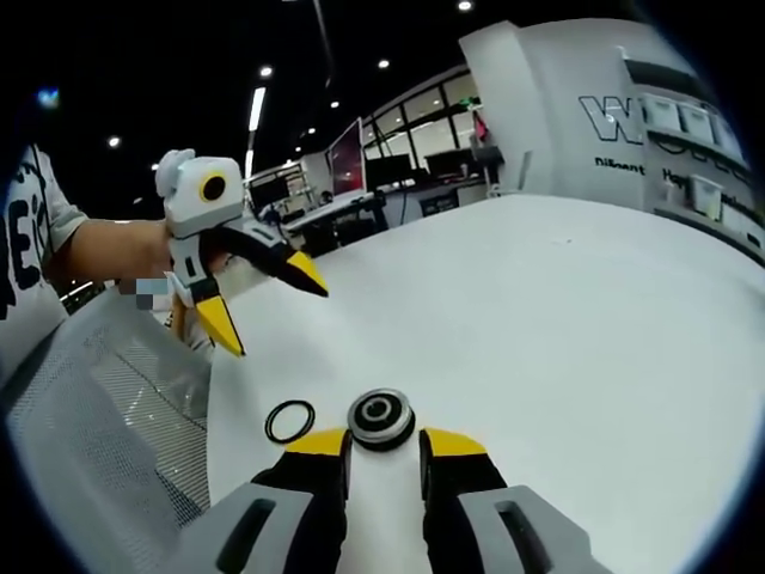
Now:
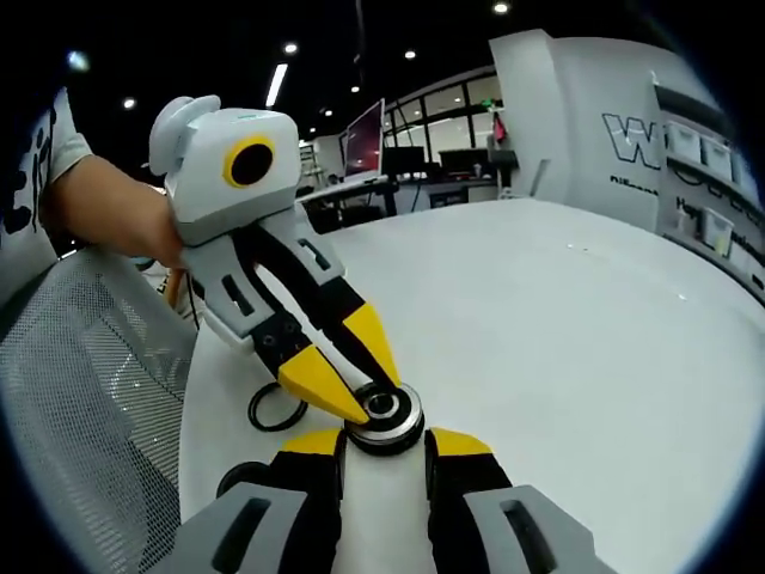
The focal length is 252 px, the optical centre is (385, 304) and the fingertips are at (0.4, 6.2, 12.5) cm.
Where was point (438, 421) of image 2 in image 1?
[431, 421]
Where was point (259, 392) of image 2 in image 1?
[274, 410]
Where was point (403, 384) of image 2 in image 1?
[395, 390]
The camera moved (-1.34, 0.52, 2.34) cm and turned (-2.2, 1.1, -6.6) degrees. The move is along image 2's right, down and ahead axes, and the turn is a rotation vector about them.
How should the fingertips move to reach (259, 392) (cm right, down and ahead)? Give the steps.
Match in image 1: (274, 410)
Lens distortion: too large to triangulate
Depth by eye ≈ 16.1 cm
Right of the camera ≈ -9.2 cm
Down from the camera ≈ 6.5 cm
Offset = (right, down, depth) − fingertips = (-9.2, 6.5, 16.1) − (0.4, 6.2, 12.5) = (-9.6, 0.3, 3.6) cm
Would the fingertips close on that exact spot? no
